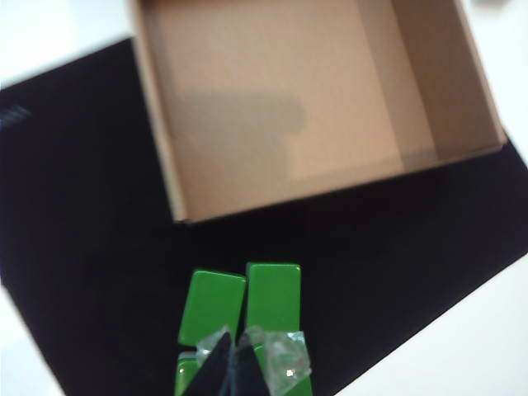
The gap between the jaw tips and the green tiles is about 5 in.
